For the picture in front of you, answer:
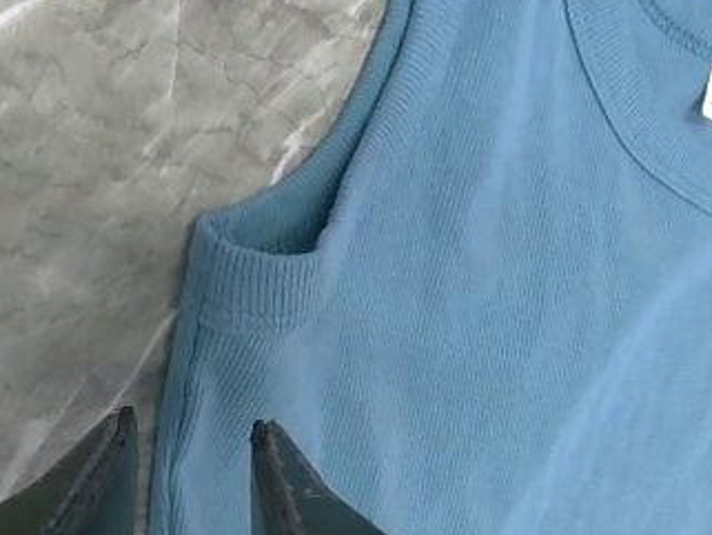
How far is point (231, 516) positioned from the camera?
22.9 centimetres

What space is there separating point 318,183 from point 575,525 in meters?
0.169

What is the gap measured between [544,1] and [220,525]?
0.174 metres

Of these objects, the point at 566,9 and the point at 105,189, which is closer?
the point at 105,189

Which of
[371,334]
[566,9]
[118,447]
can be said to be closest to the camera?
[118,447]

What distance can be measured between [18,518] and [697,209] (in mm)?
281

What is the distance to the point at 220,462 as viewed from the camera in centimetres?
22.3

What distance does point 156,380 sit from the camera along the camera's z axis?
212 mm

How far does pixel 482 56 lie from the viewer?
0.254 metres

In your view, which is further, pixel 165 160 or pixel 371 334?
pixel 371 334

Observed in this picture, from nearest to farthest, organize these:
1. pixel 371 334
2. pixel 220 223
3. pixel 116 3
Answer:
1. pixel 116 3
2. pixel 220 223
3. pixel 371 334

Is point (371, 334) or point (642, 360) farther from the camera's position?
point (642, 360)

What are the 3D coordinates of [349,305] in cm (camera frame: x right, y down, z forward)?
(-0.2, 1.1, 24.2)

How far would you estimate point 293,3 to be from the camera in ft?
0.712

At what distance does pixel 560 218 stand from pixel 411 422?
0.079 m

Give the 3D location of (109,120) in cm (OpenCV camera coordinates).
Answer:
(-5.6, -3.3, 19.5)

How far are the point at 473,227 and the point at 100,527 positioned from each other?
178mm

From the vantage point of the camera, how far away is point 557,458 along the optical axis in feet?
0.997

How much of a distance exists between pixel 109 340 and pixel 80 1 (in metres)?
0.077

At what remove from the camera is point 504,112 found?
26.2 cm

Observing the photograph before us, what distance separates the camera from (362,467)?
0.255 metres

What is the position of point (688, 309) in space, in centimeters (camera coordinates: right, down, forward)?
(11.7, 1.6, 32.9)

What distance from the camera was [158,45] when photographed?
199mm
